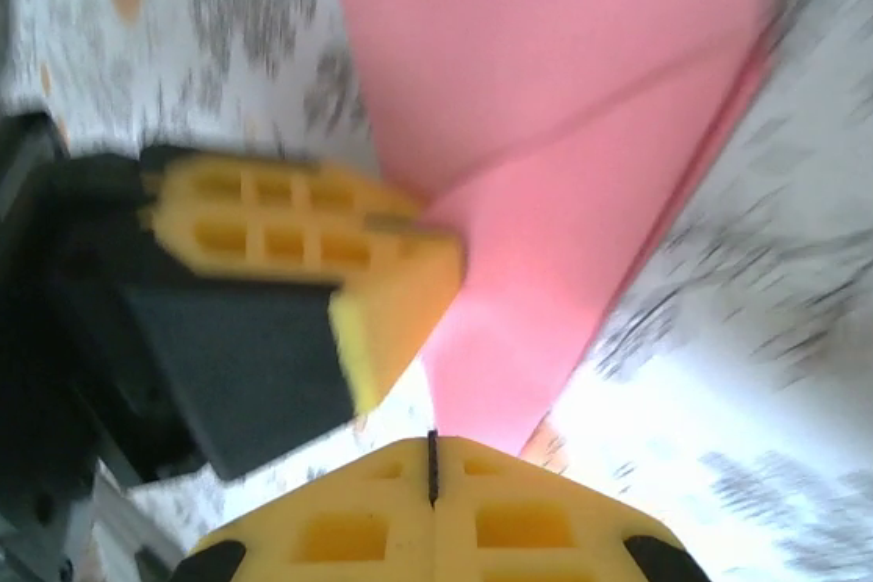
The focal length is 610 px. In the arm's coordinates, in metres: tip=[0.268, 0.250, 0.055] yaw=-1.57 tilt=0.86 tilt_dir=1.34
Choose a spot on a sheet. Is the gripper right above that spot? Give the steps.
Sheet: at (546, 63)
Where the gripper would land: (599, 370)
Gap right in the image: about -0.014 m
Gap up in the image: about 0.060 m
Image right, in the arm's axes = (cos(yaw), sin(yaw)) = (cos(-1.57), sin(-1.57)) = (0.001, -1.000)
Image up, in the arm's axes = (-sin(yaw), cos(yaw)) = (1.000, 0.001)
Move = gap right * image right + gap up * image up = -0.014 * (0.001, -1.000) + 0.060 * (1.000, 0.001) = (0.060, 0.014) m
Target = tip + move = (0.268, 0.250) + (0.060, 0.014) = (0.328, 0.264) m
Distance to move = sqrt(0.060^2 + 0.014^2) = 0.062 m
Lined up (within 0.02 m)? 0.062 >= 0.02, so no
